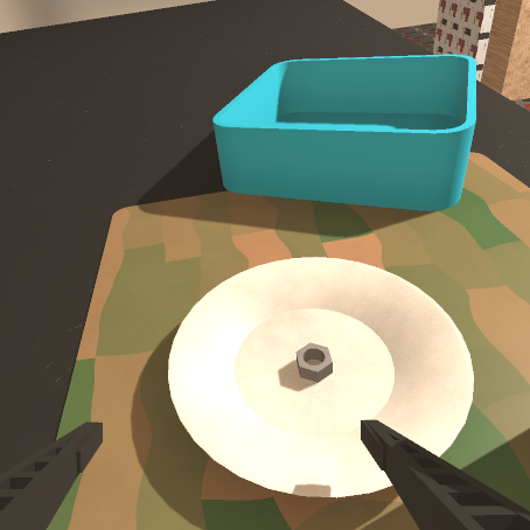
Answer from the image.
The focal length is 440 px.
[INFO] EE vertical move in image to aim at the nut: up
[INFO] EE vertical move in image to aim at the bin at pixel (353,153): up
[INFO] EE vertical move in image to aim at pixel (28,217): up
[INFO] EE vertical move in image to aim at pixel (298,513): down
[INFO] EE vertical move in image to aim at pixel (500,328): up
